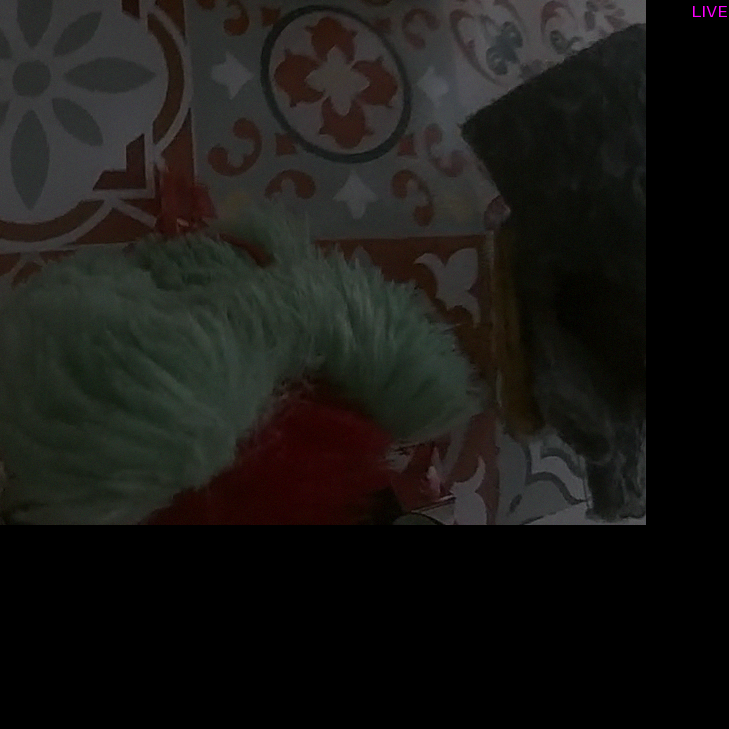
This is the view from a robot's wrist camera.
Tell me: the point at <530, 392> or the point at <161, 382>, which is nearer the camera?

point at <161, 382>

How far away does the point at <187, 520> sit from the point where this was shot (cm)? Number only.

6.9

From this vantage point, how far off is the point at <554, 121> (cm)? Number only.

15.2

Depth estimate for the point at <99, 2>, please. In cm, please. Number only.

15.9

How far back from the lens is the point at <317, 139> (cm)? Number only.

17.8

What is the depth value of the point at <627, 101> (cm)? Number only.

14.5

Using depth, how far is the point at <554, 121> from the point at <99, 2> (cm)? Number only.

13.5

